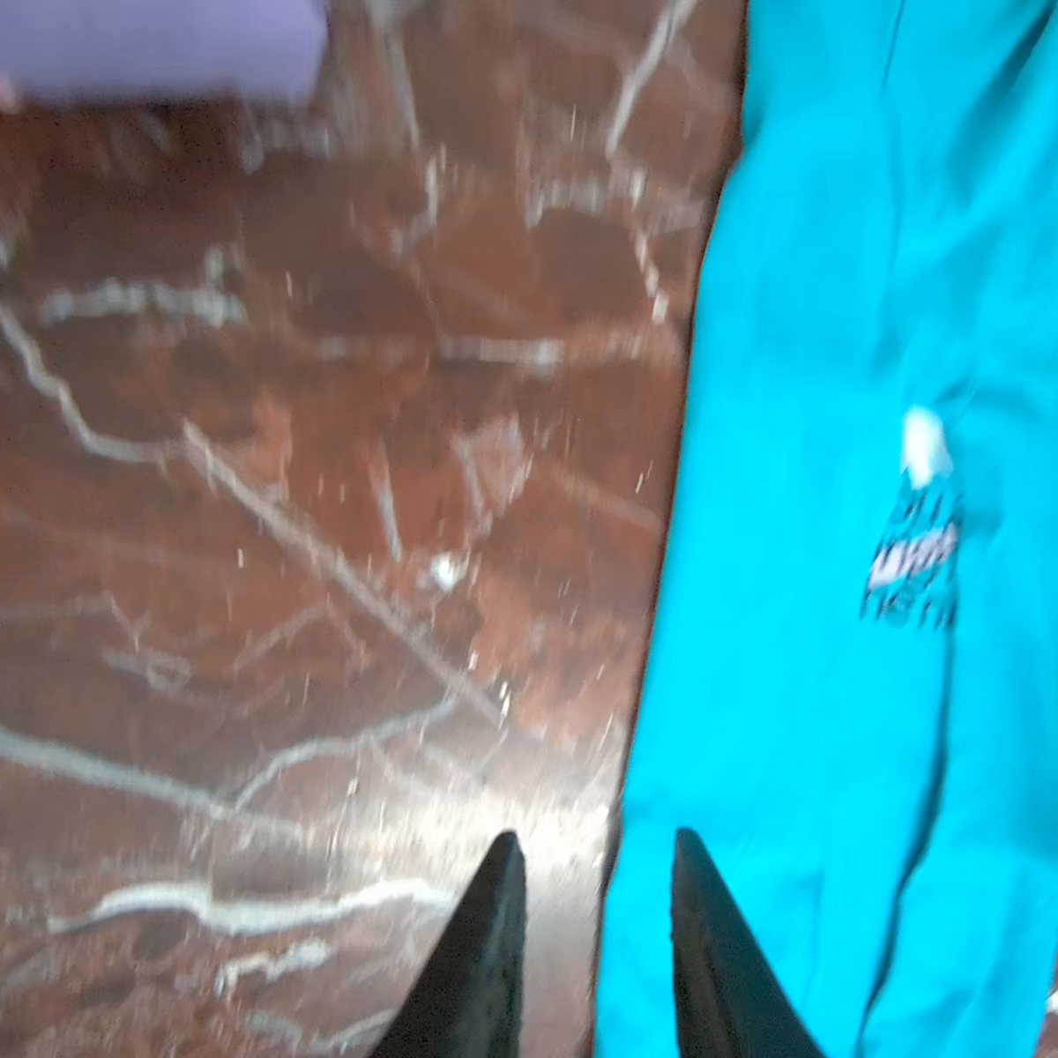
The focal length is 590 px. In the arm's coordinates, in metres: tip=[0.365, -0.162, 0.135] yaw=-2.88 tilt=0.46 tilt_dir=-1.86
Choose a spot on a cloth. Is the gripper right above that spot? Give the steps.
Cloth: pixel (860, 733)
Where the gripper would land: (499, 647)
Gap right in the picture ≈ 0.158 m
Gap up in the picture ≈ -0.047 m
Picture right, in the arm's axes = (cos(yaw), sin(yaw)) = (cos(-2.88), sin(-2.88)) = (-0.966, -0.259)
Picture up, in the arm's axes = (-sin(yaw), cos(yaw)) = (0.259, -0.966)
Move = gap right × picture right + gap up × picture up = 0.158 × (-0.966, -0.259) + (-0.047) × (0.259, -0.966) = (-0.165, 0.004) m
Target = tip + move = (0.365, -0.162) + (-0.165, 0.004) = (0.200, -0.158) m
Length of the move = √((-0.165)² + 0.004²) = 0.165 m
Lined up (within 0.02 m)? 0.165 ≥ 0.02, so no
